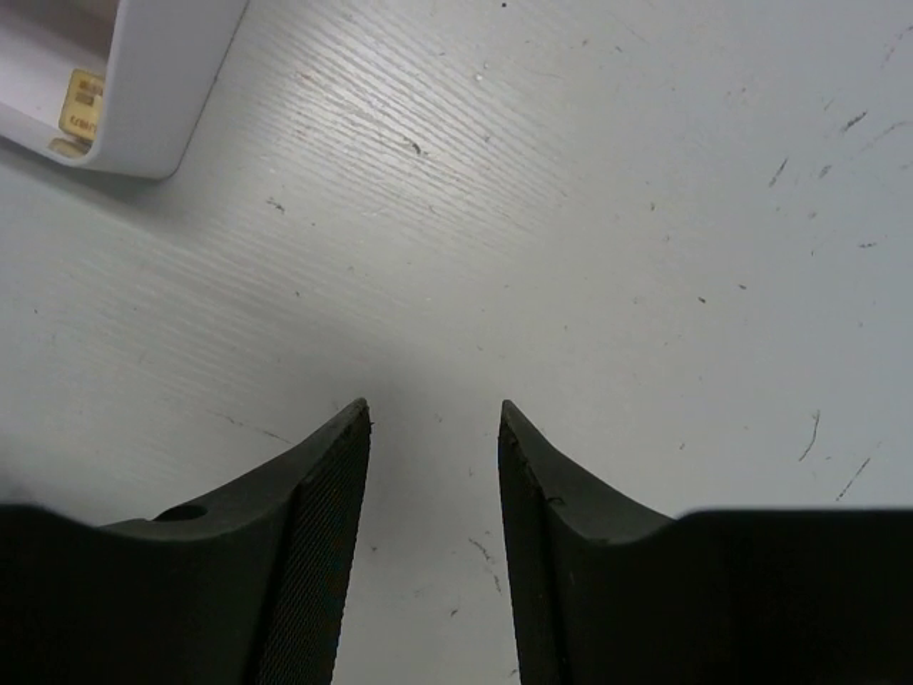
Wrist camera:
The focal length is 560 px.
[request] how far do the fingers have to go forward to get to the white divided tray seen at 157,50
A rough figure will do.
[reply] I'd say 0.08 metres.
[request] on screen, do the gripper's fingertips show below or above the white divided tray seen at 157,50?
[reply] The gripper's fingertips appear below the white divided tray seen at 157,50 in the image.
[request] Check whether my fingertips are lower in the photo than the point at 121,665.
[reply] No.
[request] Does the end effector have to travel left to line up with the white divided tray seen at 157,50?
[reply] yes
